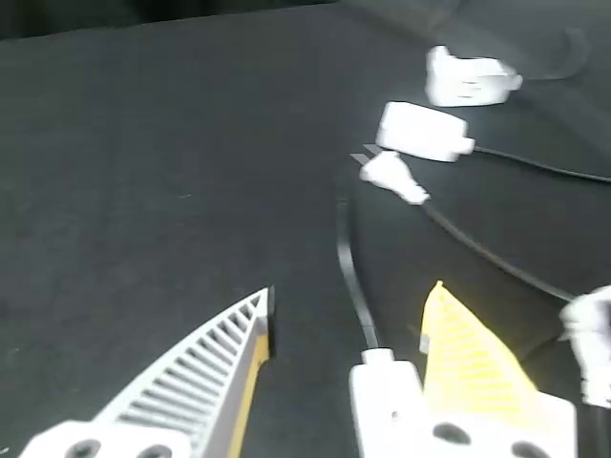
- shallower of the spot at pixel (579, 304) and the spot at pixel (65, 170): the spot at pixel (579, 304)
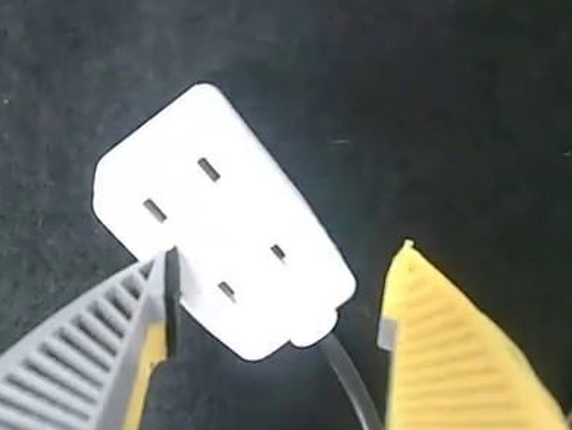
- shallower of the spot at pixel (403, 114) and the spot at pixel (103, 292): the spot at pixel (103, 292)
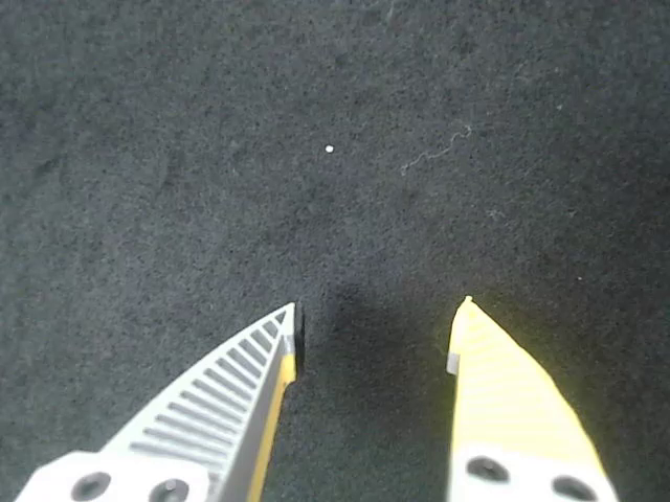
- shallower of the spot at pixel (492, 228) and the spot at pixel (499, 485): the spot at pixel (499, 485)
